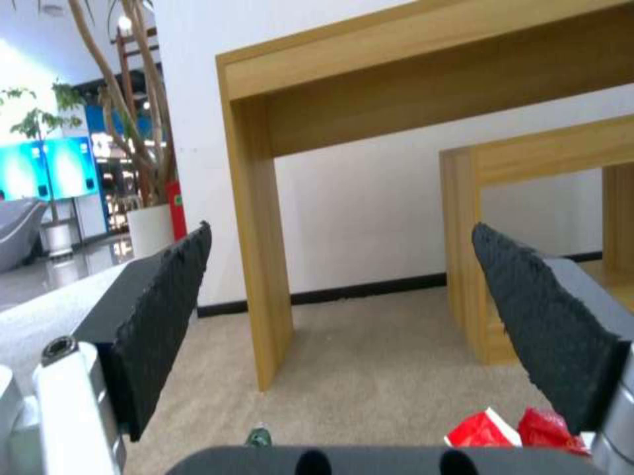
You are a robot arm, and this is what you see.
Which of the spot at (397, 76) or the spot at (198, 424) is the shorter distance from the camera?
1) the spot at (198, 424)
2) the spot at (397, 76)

1

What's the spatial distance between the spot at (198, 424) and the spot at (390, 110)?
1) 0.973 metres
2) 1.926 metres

1

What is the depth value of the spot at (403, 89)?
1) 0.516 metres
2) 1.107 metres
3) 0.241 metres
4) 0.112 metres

2

